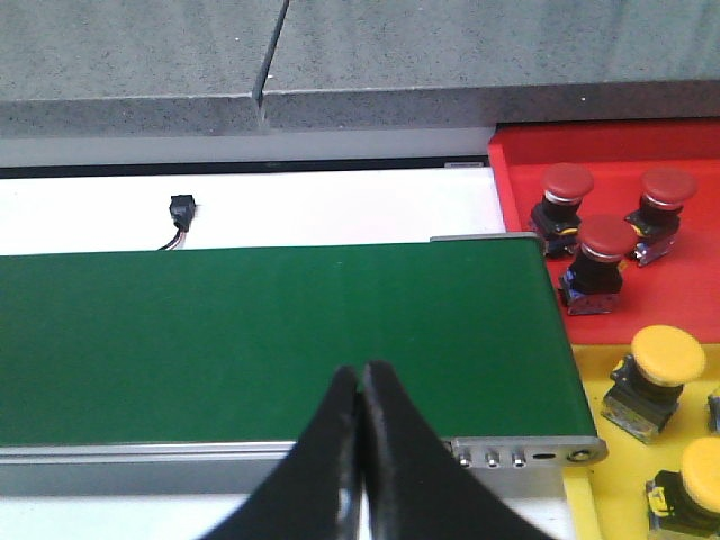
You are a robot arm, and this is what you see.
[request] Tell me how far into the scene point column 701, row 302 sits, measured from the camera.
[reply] Roughly 42.5 cm from the viewpoint.
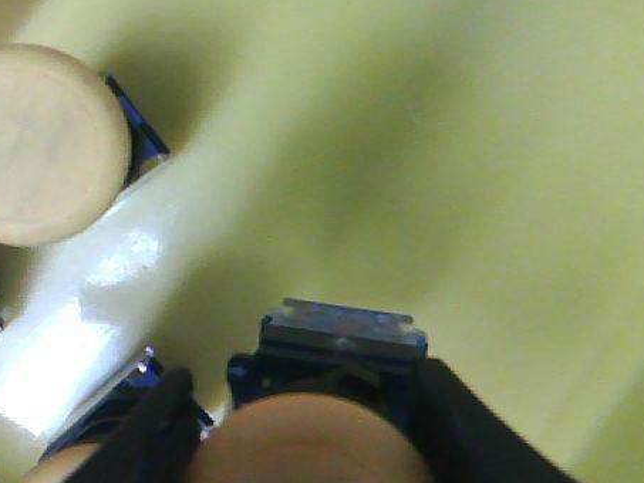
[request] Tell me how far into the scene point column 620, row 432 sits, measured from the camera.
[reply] Roughly 22.9 cm from the viewpoint.
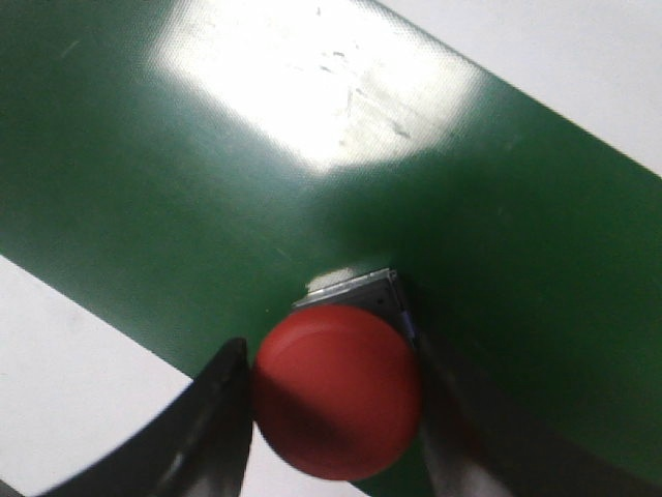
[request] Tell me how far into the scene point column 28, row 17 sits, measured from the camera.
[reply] Roughly 18.5 cm from the viewpoint.
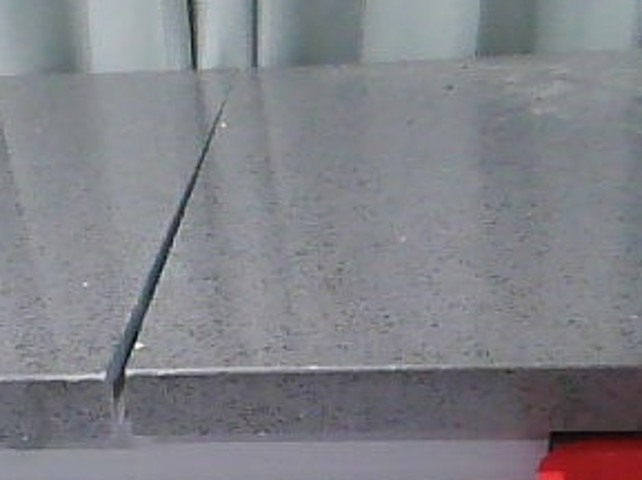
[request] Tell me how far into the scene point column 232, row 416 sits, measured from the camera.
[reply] Roughly 54.7 cm from the viewpoint.
